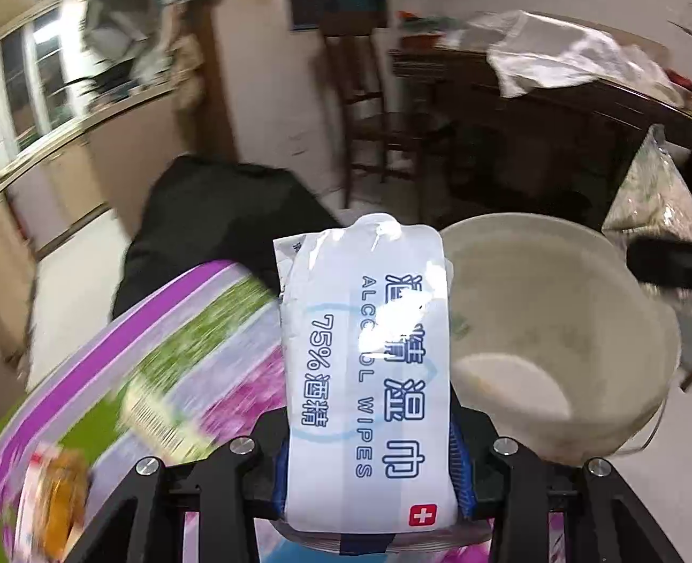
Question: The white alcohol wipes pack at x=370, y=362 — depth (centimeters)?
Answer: The camera is 8 centimeters from the white alcohol wipes pack at x=370, y=362.

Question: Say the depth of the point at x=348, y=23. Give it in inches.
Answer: Looks like 44 inches.

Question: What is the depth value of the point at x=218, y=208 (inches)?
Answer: Around 41 inches.

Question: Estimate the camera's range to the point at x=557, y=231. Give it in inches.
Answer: It's 12 inches away.

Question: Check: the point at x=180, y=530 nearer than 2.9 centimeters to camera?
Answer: No

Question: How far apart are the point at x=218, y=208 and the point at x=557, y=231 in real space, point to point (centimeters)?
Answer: Estimated: 101 centimeters.

